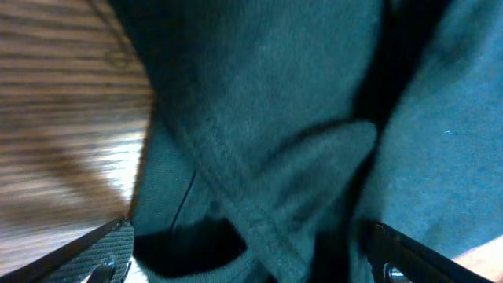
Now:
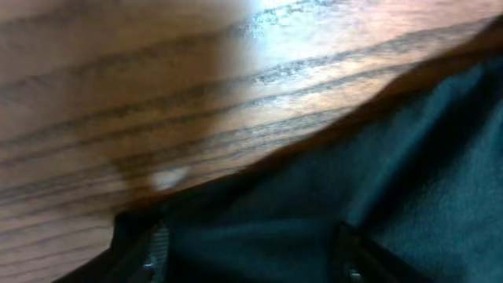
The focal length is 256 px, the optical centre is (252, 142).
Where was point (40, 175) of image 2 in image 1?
out of view
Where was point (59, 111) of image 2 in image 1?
out of view
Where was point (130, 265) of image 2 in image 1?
on the gripper
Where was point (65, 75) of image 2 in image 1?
out of view
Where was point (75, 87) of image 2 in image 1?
out of view
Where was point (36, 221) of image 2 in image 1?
out of view
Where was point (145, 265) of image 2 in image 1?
on the gripper
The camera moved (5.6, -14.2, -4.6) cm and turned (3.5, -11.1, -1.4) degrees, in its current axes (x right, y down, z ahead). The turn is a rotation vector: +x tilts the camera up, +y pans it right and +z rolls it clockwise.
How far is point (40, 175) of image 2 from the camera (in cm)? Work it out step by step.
Match in image 1: out of view, so can't triangulate
Depth by eye ≈ 8.5 cm
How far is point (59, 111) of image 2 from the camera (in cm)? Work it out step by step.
Match in image 1: out of view, so can't triangulate
Depth by eye ≈ 7.8 cm
